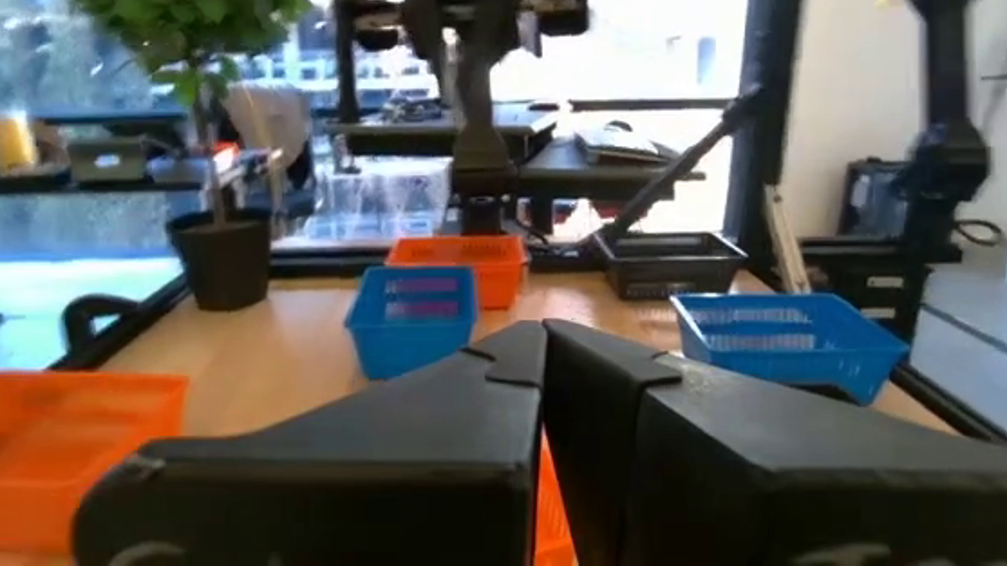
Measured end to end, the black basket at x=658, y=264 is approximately 158 mm.
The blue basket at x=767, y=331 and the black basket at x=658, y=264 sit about 159 mm from each other.
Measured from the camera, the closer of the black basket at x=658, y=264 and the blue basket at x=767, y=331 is the blue basket.
